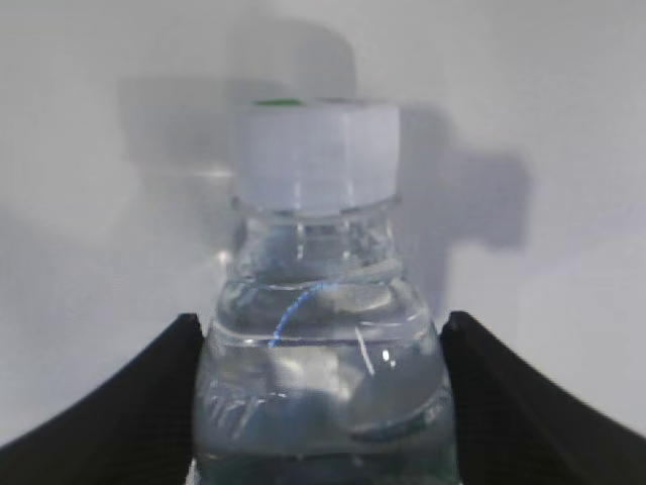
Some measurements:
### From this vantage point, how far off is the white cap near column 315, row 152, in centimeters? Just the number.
11.4

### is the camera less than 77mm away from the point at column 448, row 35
No.

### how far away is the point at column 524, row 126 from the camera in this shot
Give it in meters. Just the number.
0.122

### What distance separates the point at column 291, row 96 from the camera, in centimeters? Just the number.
11.9

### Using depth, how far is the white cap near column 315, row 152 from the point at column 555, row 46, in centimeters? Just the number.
6.1

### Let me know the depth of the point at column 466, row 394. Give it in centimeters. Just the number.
9.9

